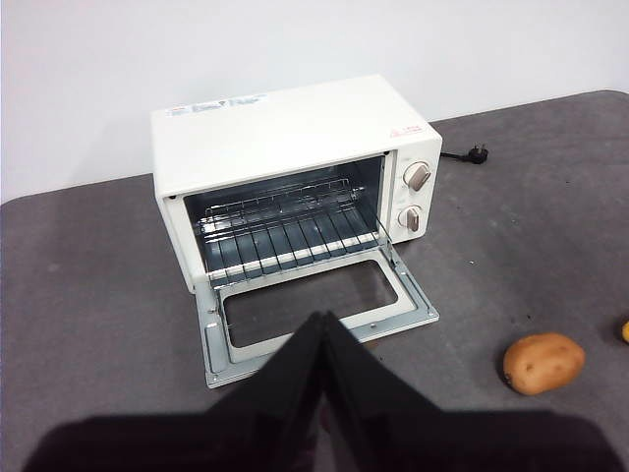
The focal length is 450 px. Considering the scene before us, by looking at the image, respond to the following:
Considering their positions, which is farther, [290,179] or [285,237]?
[290,179]

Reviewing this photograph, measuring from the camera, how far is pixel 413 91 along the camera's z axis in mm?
942

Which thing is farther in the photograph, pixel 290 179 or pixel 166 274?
pixel 290 179

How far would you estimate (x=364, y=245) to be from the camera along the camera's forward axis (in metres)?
0.660

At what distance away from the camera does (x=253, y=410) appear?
79 mm

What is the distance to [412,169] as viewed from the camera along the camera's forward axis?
0.585m

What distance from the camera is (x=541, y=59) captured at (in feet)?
3.210

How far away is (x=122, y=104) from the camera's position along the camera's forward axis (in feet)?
2.595

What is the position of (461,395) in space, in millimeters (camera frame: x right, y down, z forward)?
(165, 189, 531)

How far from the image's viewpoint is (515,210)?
0.770 metres

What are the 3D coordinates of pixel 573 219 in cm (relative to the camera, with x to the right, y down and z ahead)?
(41.9, -2.8, 74.9)

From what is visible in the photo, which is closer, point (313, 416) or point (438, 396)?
point (313, 416)

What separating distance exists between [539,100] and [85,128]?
0.974m

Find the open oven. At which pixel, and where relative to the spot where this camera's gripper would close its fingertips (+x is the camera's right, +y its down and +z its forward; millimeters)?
(286,122), offset (-49, -184, 479)

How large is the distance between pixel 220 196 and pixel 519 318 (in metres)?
0.481

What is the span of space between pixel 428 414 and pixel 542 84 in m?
1.146

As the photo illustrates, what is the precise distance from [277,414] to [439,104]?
998 mm

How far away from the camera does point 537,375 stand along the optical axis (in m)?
0.499
